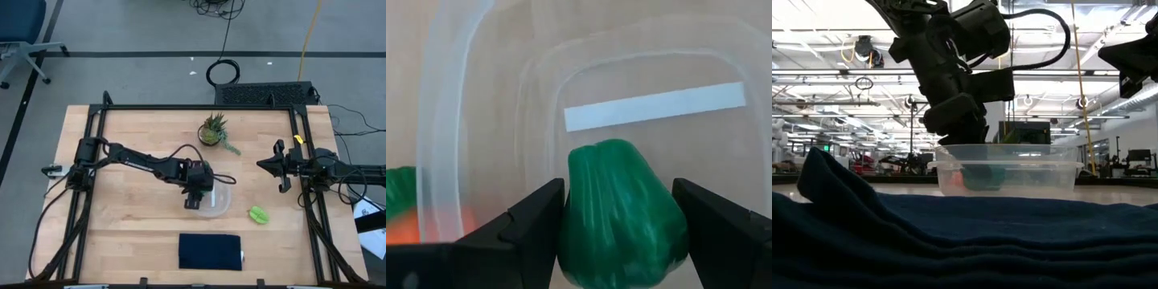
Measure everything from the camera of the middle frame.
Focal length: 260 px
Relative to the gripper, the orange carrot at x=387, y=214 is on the left.
